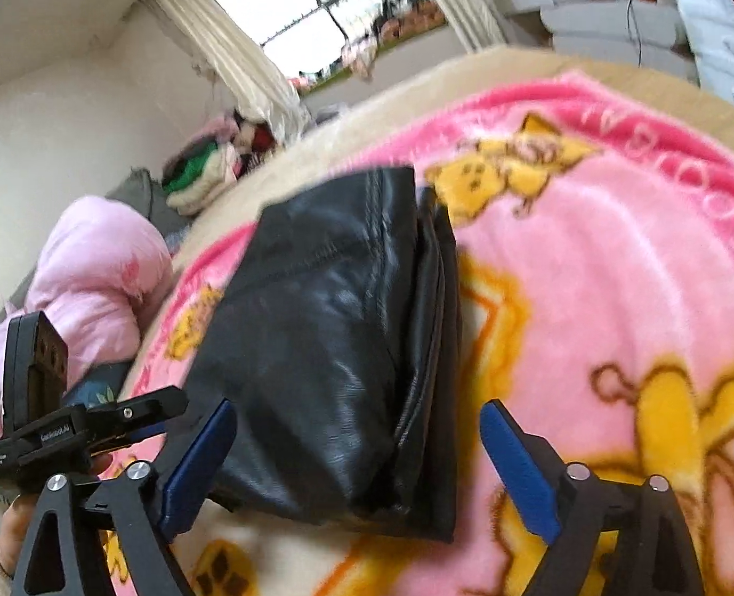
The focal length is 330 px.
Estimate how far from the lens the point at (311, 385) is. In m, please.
It's roughly 0.140 m from the lens.
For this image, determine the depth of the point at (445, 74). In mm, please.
1010 mm or so.
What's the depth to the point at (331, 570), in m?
The depth is 0.149 m.
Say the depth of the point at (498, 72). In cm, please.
Close to 71.0 cm.
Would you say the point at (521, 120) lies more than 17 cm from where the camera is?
yes
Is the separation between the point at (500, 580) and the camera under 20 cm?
yes
